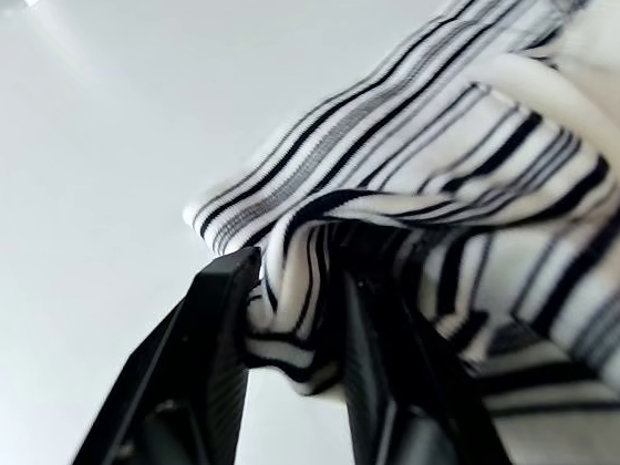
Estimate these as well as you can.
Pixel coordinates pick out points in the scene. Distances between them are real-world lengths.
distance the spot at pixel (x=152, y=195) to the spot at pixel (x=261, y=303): 10.8 centimetres.
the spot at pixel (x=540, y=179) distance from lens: 10.7 centimetres.
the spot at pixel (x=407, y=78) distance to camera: 16.1 centimetres.
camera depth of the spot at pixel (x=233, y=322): 6.8 centimetres.
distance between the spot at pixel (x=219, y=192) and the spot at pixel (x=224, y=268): 7.7 centimetres.
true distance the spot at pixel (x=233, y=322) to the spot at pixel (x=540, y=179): 10.3 centimetres.
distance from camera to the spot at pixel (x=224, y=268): 7.4 centimetres.
